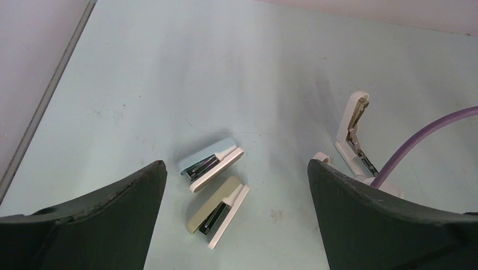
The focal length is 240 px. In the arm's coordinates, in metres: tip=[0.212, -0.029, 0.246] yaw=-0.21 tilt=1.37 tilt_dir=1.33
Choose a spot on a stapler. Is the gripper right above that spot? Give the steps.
Stapler: pixel (203, 165)
Going straight down, the gripper lands at: (216, 220)
Error right in the image ≈ -0.024 m
Error up in the image ≈ 0.080 m
Image right, in the arm's axes = (cos(yaw), sin(yaw)) = (cos(-0.21), sin(-0.21)) = (0.978, -0.208)
Image up, in the arm's axes = (-sin(yaw), cos(yaw)) = (0.208, 0.978)
Move = error right · image right + error up · image up = -0.024 · (0.978, -0.208) + 0.080 · (0.208, 0.978) = (-0.007, 0.083) m
New position = tip + move = (0.212, -0.029) + (-0.007, 0.083) = (0.205, 0.054) m
Distance to move = √((-0.007)² + 0.083²) = 0.083 m
Lined up (within 0.02 m)? 0.083 ≥ 0.02, so no
